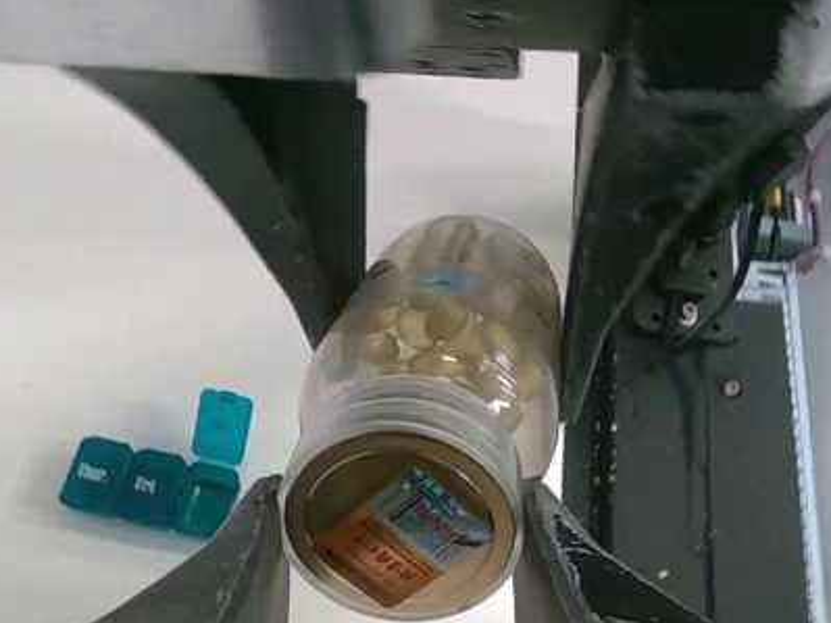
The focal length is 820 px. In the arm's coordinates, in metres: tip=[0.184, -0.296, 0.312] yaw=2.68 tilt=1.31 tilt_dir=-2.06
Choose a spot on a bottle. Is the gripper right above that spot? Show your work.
Bottle: at (427, 396)
Where the gripper would land: (413, 498)
Gap right in the picture ≈ 0.000 m
Gap up in the picture ≈ 0.013 m
Picture right, in the arm's axes = (cos(yaw), sin(yaw)) = (cos(2.68), sin(2.68)) = (-0.895, 0.445)
Picture up, in the arm's axes = (-sin(yaw), cos(yaw)) = (-0.445, -0.895)
Move = gap right × picture right + gap up × picture up = 0.000 × (-0.895, 0.445) + 0.013 × (-0.445, -0.895) = (-0.006, -0.012) m
New position = tip + move = (0.184, -0.296) + (-0.006, -0.012) = (0.178, -0.308) m
Distance to move = √((-0.006)² + (-0.012)²) = 0.013 m
Lined up (within 0.02 m)? 0.013 < 0.02, so yes
